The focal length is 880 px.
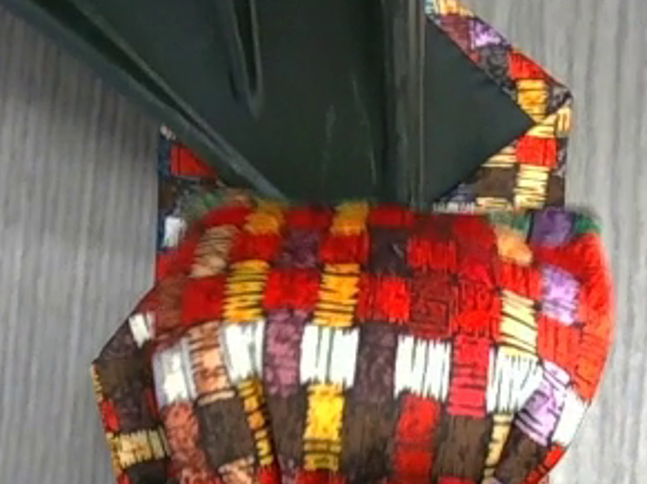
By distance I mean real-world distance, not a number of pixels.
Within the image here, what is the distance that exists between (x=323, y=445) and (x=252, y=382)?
11 mm

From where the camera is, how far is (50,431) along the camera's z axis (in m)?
0.161

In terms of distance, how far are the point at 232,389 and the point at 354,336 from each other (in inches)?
0.61

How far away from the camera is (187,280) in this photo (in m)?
0.110

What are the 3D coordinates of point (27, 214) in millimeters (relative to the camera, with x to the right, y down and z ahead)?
(-56, -5, 171)

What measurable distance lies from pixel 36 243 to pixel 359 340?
90 millimetres

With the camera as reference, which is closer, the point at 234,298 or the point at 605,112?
the point at 234,298

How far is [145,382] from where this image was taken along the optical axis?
11.9 centimetres

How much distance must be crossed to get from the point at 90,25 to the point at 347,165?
0.129 feet

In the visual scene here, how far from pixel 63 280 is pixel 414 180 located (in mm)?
76

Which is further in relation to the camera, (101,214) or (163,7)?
(101,214)

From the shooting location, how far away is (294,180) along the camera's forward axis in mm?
128

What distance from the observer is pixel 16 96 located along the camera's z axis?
0.578 ft

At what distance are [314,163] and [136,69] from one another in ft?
0.089

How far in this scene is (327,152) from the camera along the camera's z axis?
12.6 centimetres

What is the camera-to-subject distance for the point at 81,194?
0.171 metres

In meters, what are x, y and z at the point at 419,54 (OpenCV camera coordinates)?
(0.012, -0.024, 0.115)

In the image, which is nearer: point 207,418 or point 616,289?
point 207,418

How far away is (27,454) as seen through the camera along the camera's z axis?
160mm

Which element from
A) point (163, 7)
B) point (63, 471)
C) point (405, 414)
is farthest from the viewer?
point (63, 471)

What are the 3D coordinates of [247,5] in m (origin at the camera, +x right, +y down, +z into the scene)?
(-0.010, -0.031, 0.118)

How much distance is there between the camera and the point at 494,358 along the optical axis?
0.329 feet

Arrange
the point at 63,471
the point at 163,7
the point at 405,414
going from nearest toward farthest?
the point at 405,414
the point at 163,7
the point at 63,471
